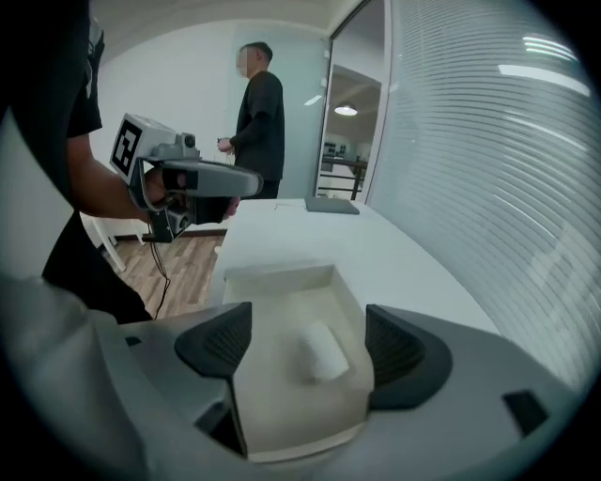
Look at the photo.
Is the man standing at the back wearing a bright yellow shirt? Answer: No, his shirt is black.
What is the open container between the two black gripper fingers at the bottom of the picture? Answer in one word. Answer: Box
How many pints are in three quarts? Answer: Six pints
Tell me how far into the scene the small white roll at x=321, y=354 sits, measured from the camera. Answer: Looking through the camera, the small white roll at x=321, y=354 is about 150 mm away.
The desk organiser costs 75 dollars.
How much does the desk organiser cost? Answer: 75 dollars
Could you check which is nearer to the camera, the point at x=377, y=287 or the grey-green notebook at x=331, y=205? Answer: Of the point at x=377, y=287 and the grey-green notebook at x=331, y=205, the shallower in depth is the point at x=377, y=287.
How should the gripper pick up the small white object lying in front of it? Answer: Grip its sides gently and lift straight up.
